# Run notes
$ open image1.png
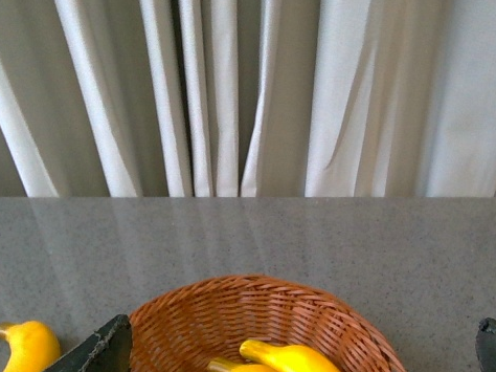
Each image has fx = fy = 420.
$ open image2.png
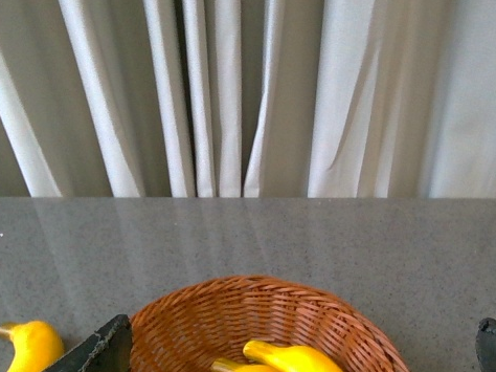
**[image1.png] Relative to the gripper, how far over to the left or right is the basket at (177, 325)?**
9 centimeters left, approximately.

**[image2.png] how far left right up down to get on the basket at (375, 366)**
7 centimeters right and 17 centimeters down.

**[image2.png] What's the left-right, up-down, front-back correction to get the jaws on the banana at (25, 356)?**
The move is 22 centimeters left, 20 centimeters down and 18 centimeters forward.

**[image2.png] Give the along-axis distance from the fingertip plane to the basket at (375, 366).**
The basket at (375, 366) is 15 centimeters ahead.

